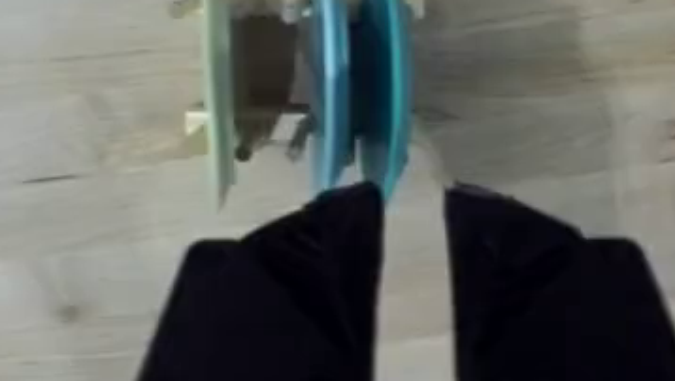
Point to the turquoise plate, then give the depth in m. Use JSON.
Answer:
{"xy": [389, 68], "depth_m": 0.262}

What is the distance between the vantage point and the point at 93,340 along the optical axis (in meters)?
0.45

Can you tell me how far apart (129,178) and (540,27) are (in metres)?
0.25

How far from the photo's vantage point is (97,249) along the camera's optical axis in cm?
42.5

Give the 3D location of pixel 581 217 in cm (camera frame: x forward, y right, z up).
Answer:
(40.5, 14.7, -1.7)

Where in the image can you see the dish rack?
(198, 2)

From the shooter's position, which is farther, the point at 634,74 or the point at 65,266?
the point at 65,266

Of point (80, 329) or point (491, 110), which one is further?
point (80, 329)

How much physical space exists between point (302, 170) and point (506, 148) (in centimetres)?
11.9

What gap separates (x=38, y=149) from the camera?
0.41 metres

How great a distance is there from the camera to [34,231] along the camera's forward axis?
1.389ft

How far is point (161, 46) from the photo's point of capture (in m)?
0.38

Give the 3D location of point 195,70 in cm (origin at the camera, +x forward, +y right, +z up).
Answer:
(38.7, -7.8, 6.6)

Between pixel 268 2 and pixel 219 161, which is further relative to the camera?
pixel 268 2

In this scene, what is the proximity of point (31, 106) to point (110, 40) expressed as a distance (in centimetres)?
5.9

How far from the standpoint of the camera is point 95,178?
41.0 cm

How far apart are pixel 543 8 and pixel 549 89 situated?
0.150ft

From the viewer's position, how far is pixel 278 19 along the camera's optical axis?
0.37m

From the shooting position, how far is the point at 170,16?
0.38m
